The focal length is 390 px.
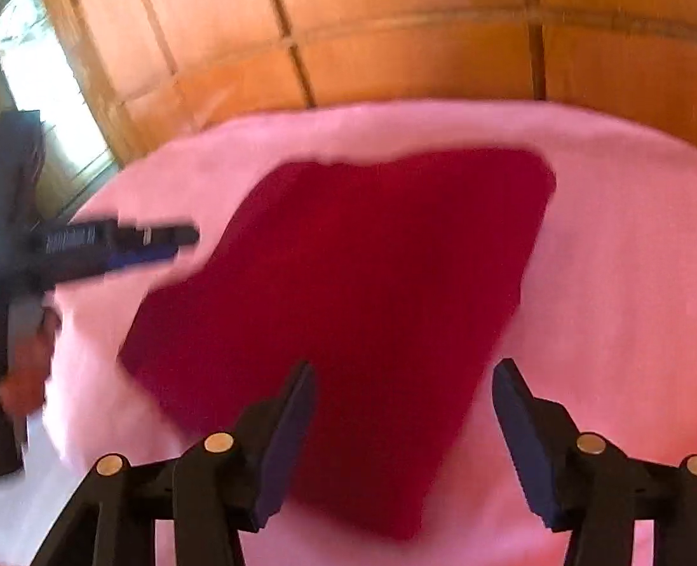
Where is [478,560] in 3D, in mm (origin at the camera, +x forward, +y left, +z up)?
(139, -55, -130)

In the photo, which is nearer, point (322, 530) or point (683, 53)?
point (322, 530)

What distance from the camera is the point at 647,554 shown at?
0.10 metres

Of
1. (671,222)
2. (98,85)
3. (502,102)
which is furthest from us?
(98,85)

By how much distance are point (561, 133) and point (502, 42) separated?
0.13m

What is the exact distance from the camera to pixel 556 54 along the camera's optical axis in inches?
13.28

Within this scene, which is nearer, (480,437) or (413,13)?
(480,437)

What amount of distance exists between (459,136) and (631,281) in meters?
0.26

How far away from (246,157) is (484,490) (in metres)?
0.50

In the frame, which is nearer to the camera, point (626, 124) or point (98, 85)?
point (626, 124)

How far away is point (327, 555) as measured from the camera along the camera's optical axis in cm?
16.2

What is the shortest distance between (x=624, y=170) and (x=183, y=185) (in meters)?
0.56

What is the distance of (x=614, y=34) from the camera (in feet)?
0.91

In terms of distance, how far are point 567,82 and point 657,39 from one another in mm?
128

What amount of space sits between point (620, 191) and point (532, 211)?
0.358 feet

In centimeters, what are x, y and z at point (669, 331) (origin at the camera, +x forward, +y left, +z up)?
(17.5, -19.3, -3.2)

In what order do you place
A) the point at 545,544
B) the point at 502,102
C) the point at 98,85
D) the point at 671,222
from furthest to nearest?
the point at 98,85 > the point at 502,102 > the point at 671,222 > the point at 545,544

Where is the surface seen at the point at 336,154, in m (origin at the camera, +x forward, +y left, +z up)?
(0.442, 0.017, 0.151)

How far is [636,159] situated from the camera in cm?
29.2

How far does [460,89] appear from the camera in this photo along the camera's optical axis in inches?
17.43

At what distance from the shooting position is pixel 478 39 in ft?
1.25

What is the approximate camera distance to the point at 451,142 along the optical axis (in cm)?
39.3

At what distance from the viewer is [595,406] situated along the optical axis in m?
0.17
